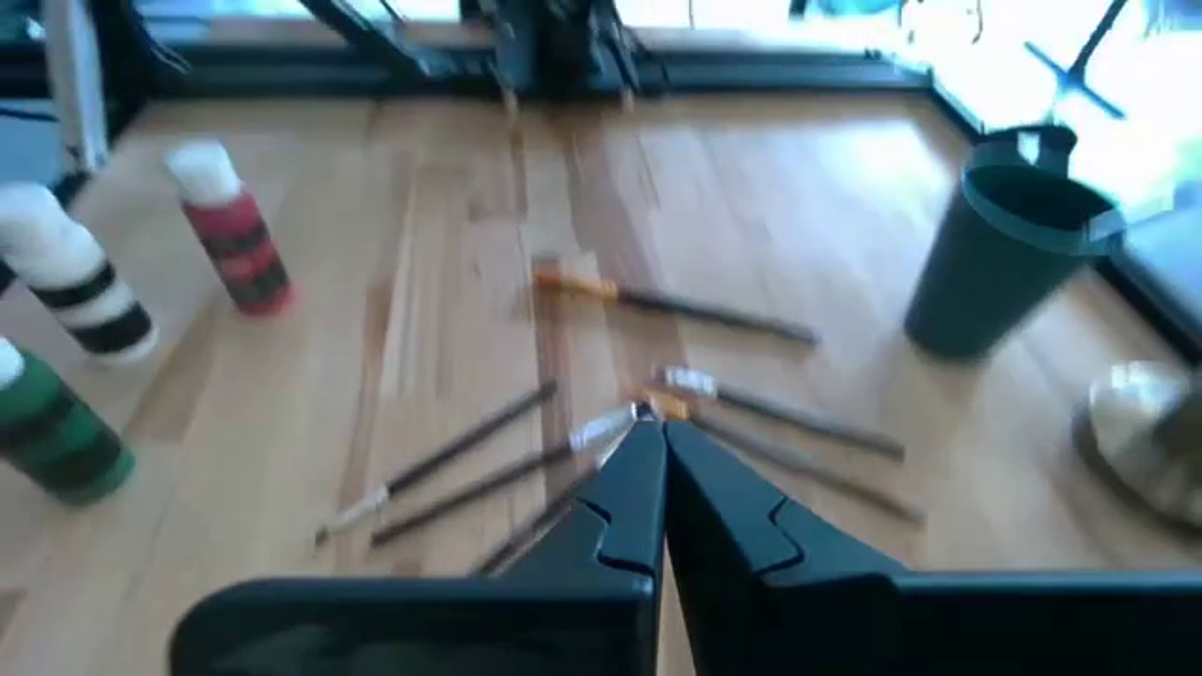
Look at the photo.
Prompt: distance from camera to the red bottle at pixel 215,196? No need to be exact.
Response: ~31 centimeters

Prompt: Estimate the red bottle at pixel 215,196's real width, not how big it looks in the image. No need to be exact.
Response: ~3 centimeters

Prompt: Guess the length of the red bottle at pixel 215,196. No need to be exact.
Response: ~10 centimeters

